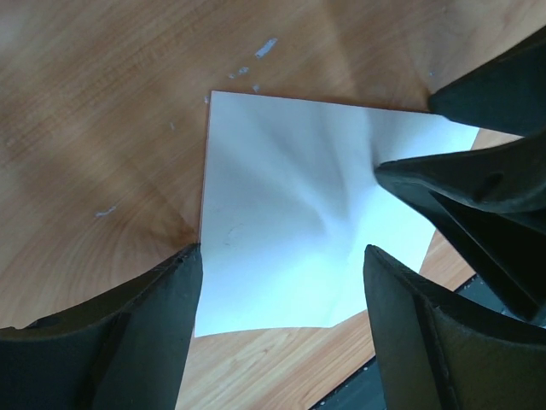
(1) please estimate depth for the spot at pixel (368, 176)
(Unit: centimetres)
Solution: Approx. 17.1 centimetres
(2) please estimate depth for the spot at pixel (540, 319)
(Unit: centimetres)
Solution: Approx. 10.9 centimetres
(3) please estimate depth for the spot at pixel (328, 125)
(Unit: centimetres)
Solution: Approx. 15.0 centimetres
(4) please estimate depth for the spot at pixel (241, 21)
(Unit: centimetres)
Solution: Approx. 11.9 centimetres
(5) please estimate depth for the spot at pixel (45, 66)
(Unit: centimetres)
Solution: Approx. 10.5 centimetres
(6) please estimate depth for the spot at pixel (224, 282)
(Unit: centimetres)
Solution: Approx. 16.7 centimetres
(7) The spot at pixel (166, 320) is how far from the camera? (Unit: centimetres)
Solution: Approx. 10.5 centimetres
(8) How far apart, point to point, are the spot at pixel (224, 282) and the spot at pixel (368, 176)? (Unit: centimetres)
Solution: Approx. 8.2 centimetres
